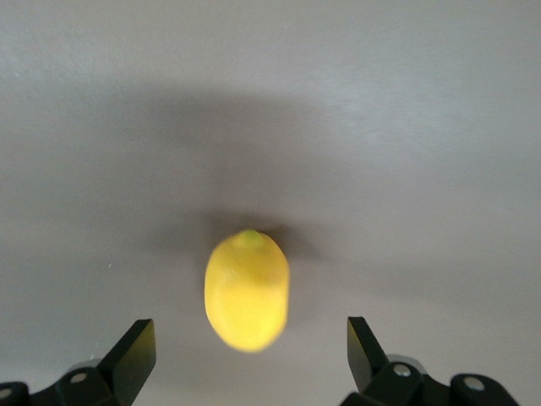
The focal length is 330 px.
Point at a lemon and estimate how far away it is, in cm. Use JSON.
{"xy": [247, 277], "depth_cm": 21.2}
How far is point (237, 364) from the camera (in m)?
0.294
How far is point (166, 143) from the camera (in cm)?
24.3
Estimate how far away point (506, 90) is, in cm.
21.9
